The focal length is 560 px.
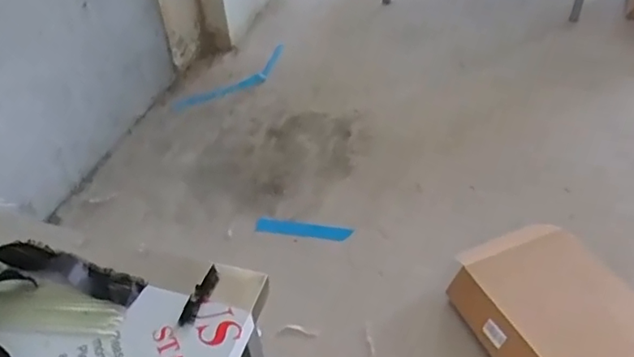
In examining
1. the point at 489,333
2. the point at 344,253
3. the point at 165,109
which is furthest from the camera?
the point at 165,109

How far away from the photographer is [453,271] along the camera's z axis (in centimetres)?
116.7

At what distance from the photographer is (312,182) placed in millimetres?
1482

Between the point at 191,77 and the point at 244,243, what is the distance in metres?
0.754

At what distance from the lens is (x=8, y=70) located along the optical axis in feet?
4.196

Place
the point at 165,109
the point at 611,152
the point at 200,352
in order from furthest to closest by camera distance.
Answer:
the point at 165,109
the point at 611,152
the point at 200,352

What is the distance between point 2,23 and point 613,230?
1.449 metres

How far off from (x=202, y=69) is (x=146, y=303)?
131.4 cm

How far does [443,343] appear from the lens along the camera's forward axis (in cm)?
108.6

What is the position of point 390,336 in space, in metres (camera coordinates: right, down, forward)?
(0.138, 0.299, 1.064)

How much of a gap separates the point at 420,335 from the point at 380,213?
32.7 cm

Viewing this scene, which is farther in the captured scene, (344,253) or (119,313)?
(344,253)

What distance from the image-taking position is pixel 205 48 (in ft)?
6.178

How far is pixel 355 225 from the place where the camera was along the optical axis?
52.12 inches

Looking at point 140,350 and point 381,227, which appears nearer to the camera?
point 140,350

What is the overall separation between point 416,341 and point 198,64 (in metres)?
1.224

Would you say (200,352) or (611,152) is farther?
(611,152)

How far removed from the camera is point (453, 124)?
5.020 feet

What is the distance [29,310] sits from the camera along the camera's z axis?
668 mm

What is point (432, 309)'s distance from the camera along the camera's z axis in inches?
44.37

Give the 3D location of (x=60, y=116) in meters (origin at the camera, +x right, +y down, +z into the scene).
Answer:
(-0.646, -0.156, 1.415)

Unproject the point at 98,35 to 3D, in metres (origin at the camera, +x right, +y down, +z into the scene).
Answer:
(-0.572, -0.376, 1.473)

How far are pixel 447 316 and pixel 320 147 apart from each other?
617mm
